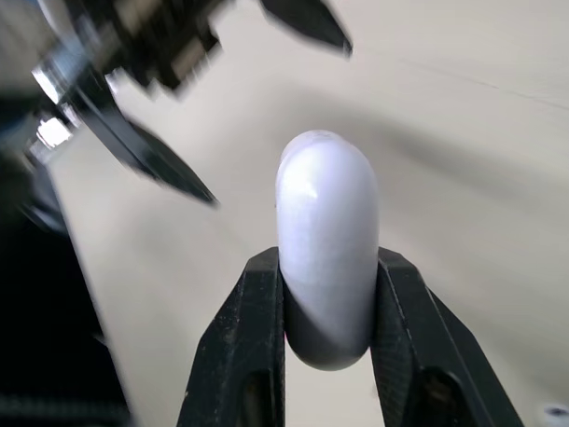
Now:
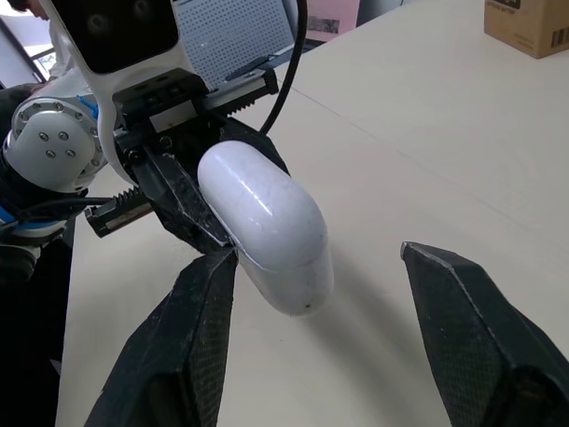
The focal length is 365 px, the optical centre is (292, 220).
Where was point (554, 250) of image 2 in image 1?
[507, 92]
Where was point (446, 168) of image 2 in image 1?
[397, 41]
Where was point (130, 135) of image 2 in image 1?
moved
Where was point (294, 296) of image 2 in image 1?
moved
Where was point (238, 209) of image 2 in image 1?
moved
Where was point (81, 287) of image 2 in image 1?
[96, 257]
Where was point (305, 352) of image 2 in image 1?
hidden
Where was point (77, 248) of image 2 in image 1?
[78, 225]
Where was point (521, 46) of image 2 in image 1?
out of view
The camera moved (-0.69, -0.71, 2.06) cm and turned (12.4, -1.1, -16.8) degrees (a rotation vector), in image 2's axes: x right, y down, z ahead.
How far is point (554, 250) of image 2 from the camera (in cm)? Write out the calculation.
Same point in image 1: (507, 92)
Lens distortion: small
With the camera's turn undone = (507, 92) rotated by (-12.4, 1.1, 16.8) degrees = (525, 239)
Parallax in x = 525 - 554 = -29 px
Pixels from centre = 525 - 292 = 233 px
Depth = (focal length * move right - pixels from centre * move ahead) / parallax = (365 * (-0.69) - 233 * 2.06) / (-29) = (-251.85 - 479.98) / (-29) = -731.83 / (-29) = 25.2 cm
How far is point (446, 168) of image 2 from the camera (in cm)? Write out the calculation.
Same point in image 1: (397, 41)
Lens distortion: small
With the camera's turn undone = (397, 41) rotated by (-12.4, 1.1, 16.8) degrees = (431, 165)
Parallax in x = 431 - 446 = -15 px
Pixels from centre = 431 - 292 = 139 px
Depth = (focal length * move right - pixels from centre * move ahead) / parallax = (365 * (-0.69) - 139 * 2.06) / (-15) = (-251.85 - 286.34) / (-15) = -538.19 / (-15) = 35.9 cm
